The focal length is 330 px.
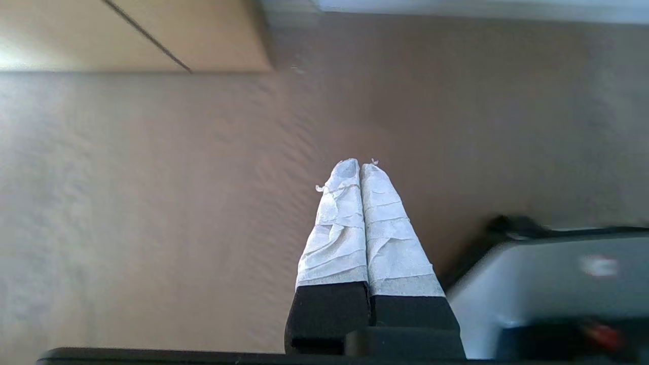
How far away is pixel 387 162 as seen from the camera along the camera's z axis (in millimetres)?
661

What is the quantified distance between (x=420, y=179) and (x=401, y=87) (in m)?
0.186

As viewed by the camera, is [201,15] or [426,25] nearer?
[201,15]

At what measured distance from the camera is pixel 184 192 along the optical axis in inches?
25.61

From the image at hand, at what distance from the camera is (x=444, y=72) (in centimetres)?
65.9

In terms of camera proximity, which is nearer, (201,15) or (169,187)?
(201,15)

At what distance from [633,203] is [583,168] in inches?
4.96

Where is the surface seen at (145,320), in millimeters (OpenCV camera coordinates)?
(-354, 261, 653)

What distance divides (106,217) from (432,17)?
756mm

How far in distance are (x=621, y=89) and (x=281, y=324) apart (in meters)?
0.834

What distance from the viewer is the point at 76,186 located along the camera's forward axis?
64.5 centimetres

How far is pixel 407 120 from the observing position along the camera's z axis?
65.8 centimetres

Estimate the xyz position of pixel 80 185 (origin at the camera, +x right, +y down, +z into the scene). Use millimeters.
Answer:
(-478, -5, 645)

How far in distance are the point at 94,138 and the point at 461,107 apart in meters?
0.728

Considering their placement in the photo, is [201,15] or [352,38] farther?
[352,38]

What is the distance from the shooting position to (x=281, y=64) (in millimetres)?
654

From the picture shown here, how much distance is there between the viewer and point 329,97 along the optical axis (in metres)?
0.655

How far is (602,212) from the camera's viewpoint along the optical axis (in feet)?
2.192

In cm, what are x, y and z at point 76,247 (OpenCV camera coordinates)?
(-48.8, 11.6, 64.8)

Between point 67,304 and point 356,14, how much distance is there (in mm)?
810

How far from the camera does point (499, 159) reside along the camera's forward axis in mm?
662
